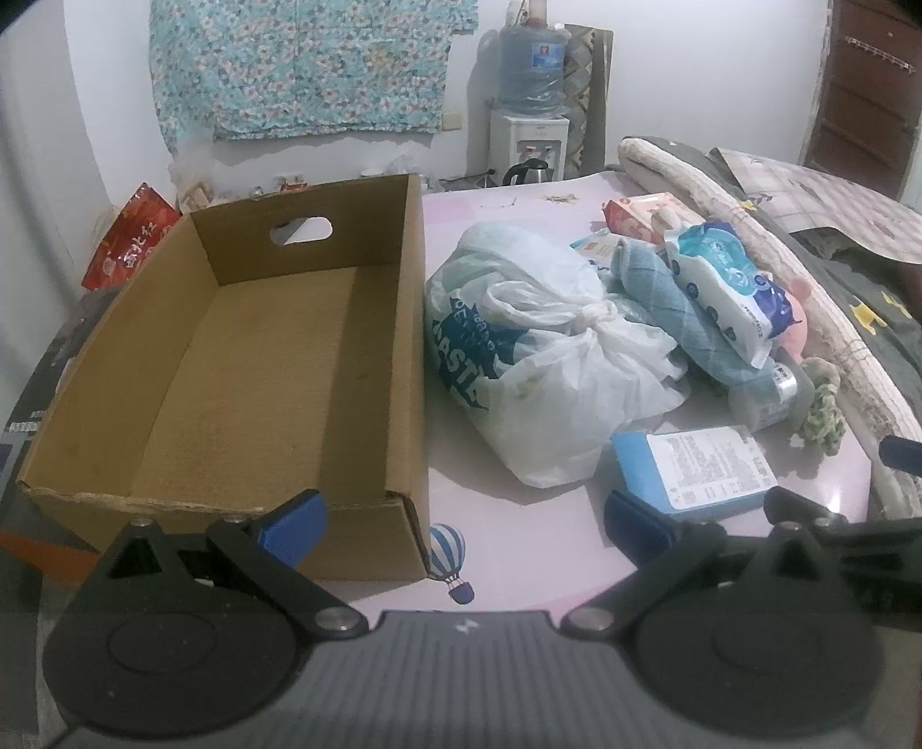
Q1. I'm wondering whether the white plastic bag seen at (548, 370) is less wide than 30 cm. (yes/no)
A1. yes

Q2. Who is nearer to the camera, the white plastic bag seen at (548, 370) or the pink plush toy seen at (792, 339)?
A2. The white plastic bag, by the look of it.

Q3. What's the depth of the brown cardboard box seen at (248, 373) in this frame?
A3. Around 36.6 cm.

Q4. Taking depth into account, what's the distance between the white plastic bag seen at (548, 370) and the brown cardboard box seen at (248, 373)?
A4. Roughly 27.7 cm.

